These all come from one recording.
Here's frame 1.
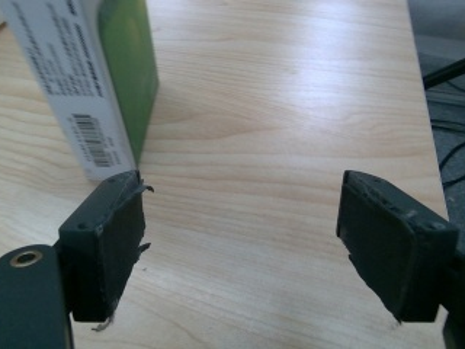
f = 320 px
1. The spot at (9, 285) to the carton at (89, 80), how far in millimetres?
A string stretched from the spot at (9, 285) to the carton at (89, 80) would measure 89 mm.
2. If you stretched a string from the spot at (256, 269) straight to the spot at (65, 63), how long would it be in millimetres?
A straight line from the spot at (256, 269) to the spot at (65, 63) would be 117 mm long.
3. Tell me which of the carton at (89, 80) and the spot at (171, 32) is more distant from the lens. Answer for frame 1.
Of the carton at (89, 80) and the spot at (171, 32), the more remote from the camera is the spot at (171, 32).
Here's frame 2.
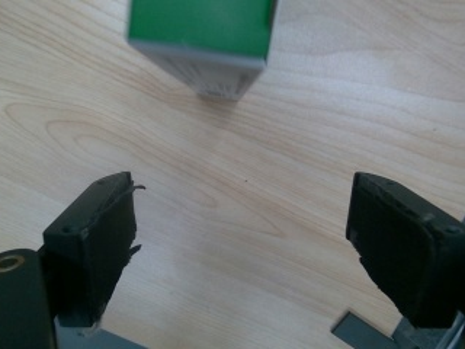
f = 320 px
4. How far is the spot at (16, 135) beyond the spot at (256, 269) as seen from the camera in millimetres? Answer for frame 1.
Along the depth axis, the spot at (16, 135) lies beyond the spot at (256, 269) by 46 mm.
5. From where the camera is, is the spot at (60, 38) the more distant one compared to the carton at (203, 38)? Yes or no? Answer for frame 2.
yes
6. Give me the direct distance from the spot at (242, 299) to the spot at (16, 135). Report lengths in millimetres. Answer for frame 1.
The vector from the spot at (242, 299) to the spot at (16, 135) has a length of 169 mm.
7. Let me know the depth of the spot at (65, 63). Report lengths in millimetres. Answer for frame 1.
From the lens, the spot at (65, 63) is about 115 mm away.
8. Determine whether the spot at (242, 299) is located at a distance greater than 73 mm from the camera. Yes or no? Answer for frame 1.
yes
